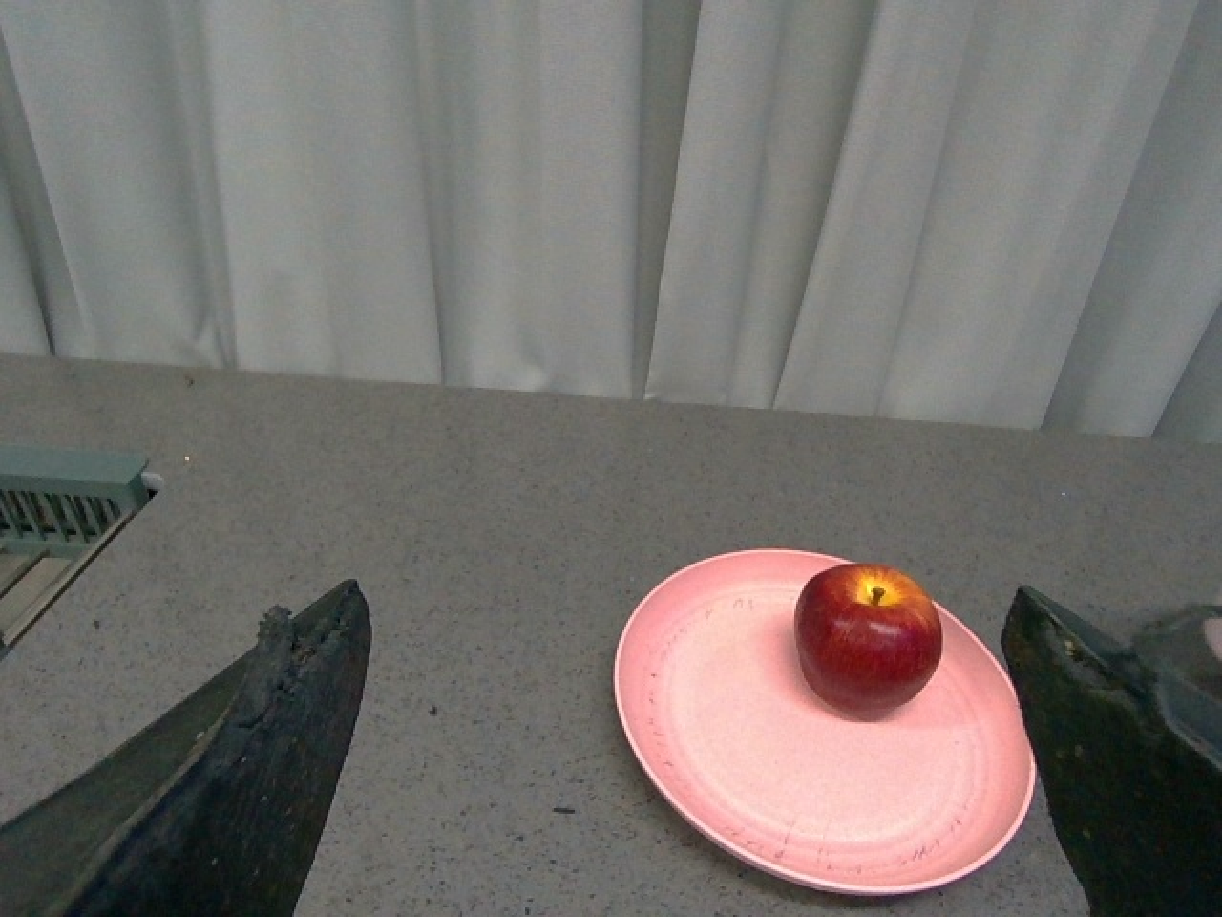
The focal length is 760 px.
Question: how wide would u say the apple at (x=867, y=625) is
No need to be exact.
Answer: 0.07 m

